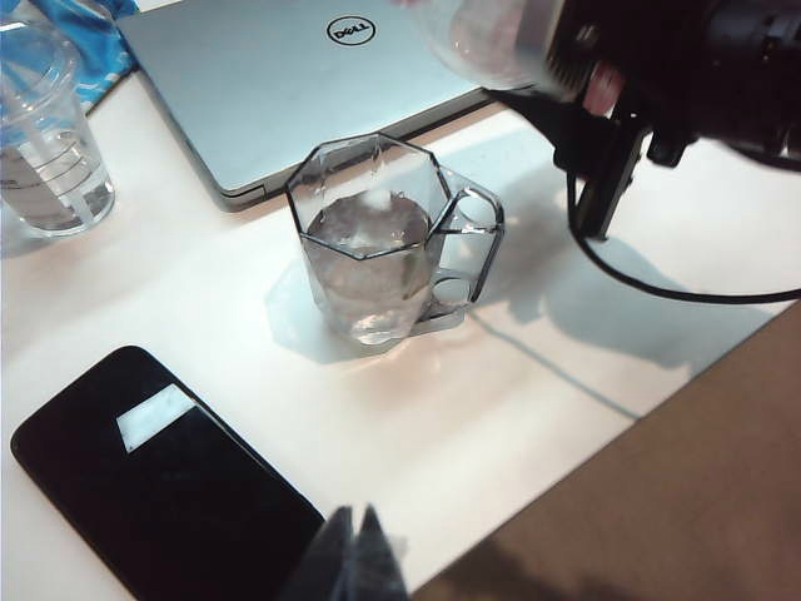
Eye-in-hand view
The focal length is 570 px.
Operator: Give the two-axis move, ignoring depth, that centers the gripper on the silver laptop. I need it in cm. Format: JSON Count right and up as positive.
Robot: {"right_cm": -10.8, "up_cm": 1.6}
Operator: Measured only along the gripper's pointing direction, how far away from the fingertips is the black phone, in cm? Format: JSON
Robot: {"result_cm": 13.5}
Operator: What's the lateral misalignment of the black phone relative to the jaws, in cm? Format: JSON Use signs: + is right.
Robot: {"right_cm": -11.1}
